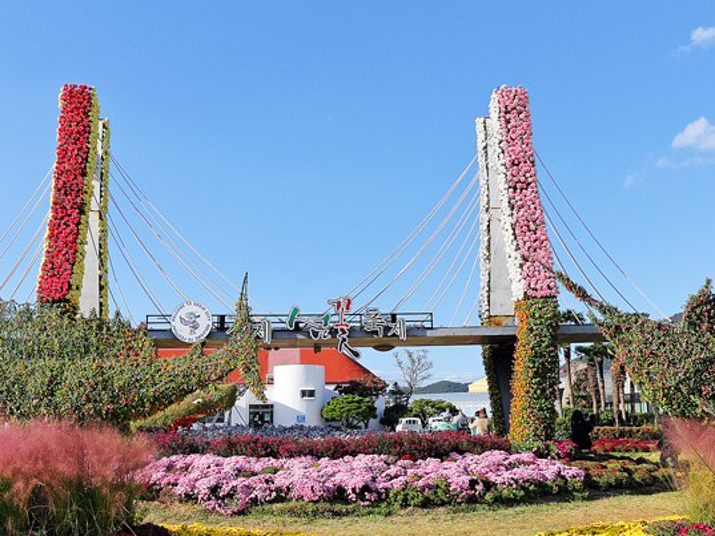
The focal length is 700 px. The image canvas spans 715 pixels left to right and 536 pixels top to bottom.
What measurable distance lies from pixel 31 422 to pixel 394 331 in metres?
12.2

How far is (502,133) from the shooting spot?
18988 millimetres

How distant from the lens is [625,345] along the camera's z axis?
828 centimetres

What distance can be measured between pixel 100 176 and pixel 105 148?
98cm

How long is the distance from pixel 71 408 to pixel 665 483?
11.7 metres

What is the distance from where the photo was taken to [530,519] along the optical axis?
11213 millimetres

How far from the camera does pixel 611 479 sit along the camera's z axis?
1410cm

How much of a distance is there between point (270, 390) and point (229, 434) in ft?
52.6

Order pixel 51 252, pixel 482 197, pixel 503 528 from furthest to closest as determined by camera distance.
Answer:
pixel 482 197 > pixel 51 252 > pixel 503 528

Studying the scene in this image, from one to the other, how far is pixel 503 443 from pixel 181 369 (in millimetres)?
9355

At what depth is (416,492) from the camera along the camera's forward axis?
38.6 feet

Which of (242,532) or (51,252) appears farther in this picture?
(51,252)

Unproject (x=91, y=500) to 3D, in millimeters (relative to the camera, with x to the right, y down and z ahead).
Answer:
(-2853, 2499, 7239)

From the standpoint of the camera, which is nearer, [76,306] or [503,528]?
[503,528]

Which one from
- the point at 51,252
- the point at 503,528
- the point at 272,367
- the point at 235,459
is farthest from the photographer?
the point at 272,367

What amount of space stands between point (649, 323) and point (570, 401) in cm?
3132

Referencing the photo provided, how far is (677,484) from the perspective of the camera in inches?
323

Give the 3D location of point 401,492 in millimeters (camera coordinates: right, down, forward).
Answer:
(731, 3792, 11768)

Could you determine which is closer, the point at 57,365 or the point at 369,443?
the point at 57,365

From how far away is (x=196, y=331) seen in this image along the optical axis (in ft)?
60.5

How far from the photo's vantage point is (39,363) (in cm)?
819

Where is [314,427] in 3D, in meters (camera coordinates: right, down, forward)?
(-1.22, 4.55, 19.72)

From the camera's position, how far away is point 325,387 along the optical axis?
3396cm
